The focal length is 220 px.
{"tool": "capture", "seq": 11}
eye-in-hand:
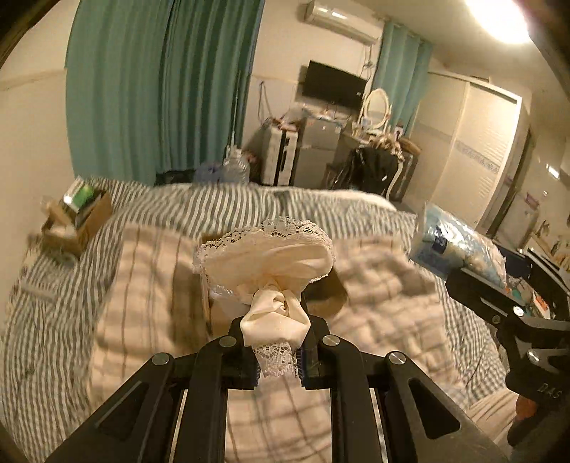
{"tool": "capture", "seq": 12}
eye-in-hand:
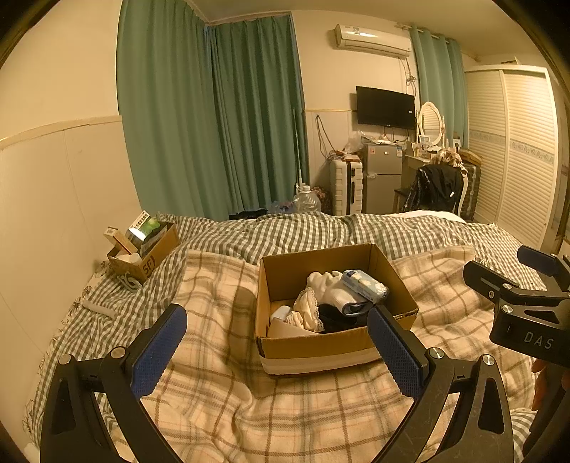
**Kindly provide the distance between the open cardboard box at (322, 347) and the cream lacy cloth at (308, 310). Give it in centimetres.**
8.7 centimetres.

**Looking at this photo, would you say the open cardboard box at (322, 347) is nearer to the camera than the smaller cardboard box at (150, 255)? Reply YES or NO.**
YES.

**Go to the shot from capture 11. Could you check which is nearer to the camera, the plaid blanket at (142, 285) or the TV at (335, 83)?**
The plaid blanket.

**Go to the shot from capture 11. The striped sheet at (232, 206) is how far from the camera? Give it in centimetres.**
58.9 centimetres.

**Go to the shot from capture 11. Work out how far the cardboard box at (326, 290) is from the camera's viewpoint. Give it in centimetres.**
38.5 centimetres.

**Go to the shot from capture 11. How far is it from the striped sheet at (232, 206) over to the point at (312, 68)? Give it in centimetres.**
213.1 centimetres.

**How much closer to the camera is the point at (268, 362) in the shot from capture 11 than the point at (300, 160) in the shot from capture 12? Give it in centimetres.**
226.2 centimetres.

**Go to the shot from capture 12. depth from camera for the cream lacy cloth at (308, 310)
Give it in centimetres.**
32.6 centimetres.

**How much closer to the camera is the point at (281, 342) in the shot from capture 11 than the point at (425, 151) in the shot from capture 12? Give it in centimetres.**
179.6 centimetres.

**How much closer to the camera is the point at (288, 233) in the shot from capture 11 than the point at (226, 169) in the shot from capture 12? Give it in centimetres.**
223.7 centimetres.

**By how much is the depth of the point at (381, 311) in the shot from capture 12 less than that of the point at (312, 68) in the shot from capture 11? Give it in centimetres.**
163.7 centimetres.

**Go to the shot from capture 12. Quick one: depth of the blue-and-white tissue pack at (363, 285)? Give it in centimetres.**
31.1 centimetres.

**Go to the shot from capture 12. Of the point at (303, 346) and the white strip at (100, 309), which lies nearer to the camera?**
The point at (303, 346).

